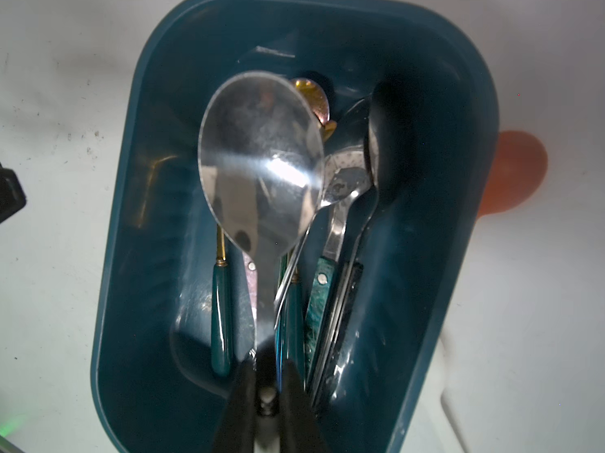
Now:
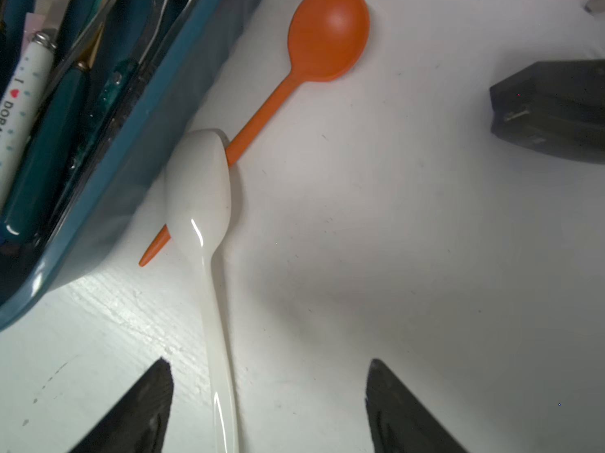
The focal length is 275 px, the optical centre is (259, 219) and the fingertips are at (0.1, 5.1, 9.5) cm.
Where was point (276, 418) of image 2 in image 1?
out of view
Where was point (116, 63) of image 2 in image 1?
[315, 266]
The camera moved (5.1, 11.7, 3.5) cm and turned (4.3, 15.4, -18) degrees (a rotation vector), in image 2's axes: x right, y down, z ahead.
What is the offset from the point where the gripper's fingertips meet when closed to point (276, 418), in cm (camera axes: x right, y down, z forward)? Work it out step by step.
In image 1: out of view, so can't triangulate
Depth by eye ≈ 15.5 cm
Right of the camera ≈ 1.0 cm
Down from the camera ≈ 10.5 cm
From the fingertips = (right, down, depth) − fingertips = (1.0, 10.5, 15.5) − (0.1, 5.1, 9.5) = (0.9, 5.4, 6.0) cm
Between the fingers? no
